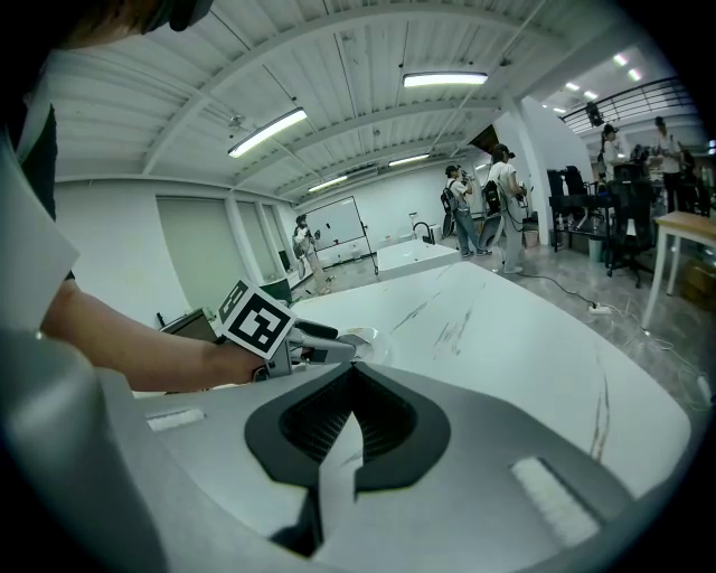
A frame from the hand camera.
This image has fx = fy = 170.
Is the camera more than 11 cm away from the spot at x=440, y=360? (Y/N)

Y

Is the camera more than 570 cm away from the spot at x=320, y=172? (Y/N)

N

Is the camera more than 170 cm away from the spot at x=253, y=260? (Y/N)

Y

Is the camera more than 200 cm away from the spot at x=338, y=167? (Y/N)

Y

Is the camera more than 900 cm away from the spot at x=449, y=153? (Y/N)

N

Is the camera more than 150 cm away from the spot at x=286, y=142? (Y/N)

Y

